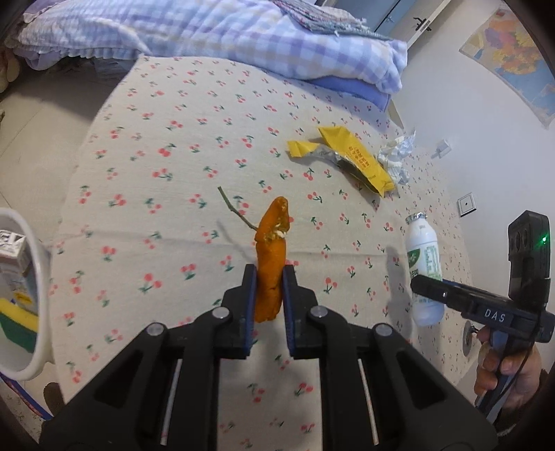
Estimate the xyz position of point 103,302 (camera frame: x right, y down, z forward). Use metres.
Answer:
(-0.121, 0.061, 0.112)

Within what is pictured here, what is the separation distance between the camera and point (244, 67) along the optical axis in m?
0.286

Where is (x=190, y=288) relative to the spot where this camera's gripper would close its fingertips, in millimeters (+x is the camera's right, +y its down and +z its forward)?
(-56, 16, 10)

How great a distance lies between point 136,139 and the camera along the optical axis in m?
0.175

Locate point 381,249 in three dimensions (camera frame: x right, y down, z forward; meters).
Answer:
(0.133, 0.037, 0.228)

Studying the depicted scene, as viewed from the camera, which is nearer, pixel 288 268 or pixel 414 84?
pixel 288 268

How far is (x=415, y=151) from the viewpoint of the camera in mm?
412

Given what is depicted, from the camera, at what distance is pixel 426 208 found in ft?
1.088

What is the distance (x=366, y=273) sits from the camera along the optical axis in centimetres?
20.5

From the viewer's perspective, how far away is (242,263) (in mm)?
163

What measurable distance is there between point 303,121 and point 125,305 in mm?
290

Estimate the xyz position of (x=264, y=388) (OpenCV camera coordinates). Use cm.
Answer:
(-0.3, 13.0, 12.5)

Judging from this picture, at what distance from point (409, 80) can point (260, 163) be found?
6.525 feet

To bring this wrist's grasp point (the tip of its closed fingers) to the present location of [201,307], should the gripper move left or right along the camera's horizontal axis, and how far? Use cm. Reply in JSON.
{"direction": "left", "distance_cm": 4.8}

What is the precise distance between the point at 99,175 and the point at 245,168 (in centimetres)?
14.5

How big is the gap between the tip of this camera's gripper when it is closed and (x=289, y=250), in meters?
0.056

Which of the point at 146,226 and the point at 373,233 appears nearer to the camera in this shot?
the point at 146,226

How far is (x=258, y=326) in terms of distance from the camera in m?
0.146

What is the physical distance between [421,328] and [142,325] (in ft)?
1.047

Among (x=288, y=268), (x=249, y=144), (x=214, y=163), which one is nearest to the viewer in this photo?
(x=288, y=268)

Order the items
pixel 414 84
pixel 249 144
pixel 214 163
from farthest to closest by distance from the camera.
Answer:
1. pixel 414 84
2. pixel 249 144
3. pixel 214 163

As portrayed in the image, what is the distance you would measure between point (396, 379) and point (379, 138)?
40.4 centimetres

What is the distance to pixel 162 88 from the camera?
0.214m

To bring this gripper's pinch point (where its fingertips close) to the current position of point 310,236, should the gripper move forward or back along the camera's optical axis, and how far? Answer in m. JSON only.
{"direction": "forward", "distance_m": 0.067}

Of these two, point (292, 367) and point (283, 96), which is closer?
point (292, 367)

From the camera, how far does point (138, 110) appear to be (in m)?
0.191

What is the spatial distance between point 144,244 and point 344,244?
185 mm
